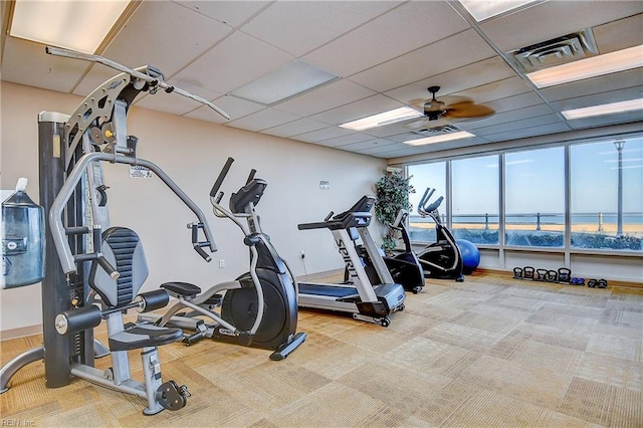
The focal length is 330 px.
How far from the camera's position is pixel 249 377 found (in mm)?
2494

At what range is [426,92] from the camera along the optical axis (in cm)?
385

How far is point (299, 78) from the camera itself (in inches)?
135

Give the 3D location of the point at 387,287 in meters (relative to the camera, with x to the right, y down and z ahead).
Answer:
(0.80, 0.90, 4.04)

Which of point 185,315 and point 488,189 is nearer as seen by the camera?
point 185,315

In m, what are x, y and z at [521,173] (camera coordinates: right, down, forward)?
(4.00, -0.81, 6.64)

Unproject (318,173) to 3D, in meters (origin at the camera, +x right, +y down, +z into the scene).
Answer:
(-0.05, -0.80, 6.57)

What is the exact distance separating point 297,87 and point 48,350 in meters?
3.19

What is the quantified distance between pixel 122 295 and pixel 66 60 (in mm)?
2183

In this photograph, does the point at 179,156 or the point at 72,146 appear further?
the point at 179,156

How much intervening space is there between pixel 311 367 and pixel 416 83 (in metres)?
2.99

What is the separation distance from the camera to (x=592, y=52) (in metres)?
2.91

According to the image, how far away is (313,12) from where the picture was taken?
228 centimetres

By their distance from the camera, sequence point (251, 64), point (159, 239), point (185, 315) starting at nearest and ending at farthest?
point (251, 64) → point (185, 315) → point (159, 239)

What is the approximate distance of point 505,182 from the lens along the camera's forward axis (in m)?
6.80

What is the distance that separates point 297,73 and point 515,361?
3228mm

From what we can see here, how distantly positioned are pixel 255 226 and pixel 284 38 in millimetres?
1621

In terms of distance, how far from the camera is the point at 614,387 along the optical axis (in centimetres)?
230

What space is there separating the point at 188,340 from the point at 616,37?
14.7 feet

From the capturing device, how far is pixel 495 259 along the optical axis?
686cm

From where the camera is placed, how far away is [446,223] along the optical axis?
764 centimetres

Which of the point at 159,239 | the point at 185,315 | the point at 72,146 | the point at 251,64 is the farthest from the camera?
the point at 159,239

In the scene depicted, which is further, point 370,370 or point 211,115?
point 211,115
